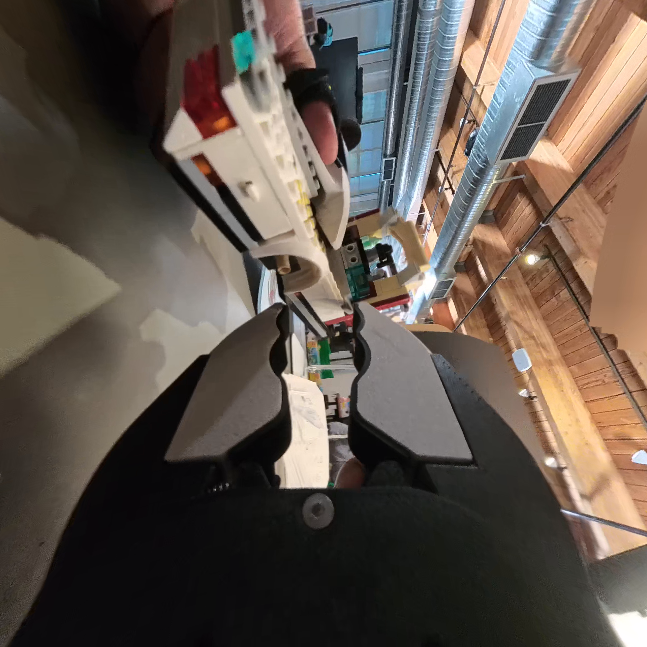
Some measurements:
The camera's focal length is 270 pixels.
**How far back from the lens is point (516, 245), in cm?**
~371.5 centimetres

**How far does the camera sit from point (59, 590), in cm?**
~4.4 centimetres

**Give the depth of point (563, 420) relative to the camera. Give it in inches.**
~114.4 inches

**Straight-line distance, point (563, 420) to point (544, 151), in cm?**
~285.4 centimetres

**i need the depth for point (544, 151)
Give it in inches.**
~112.7 inches

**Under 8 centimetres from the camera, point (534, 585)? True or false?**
true

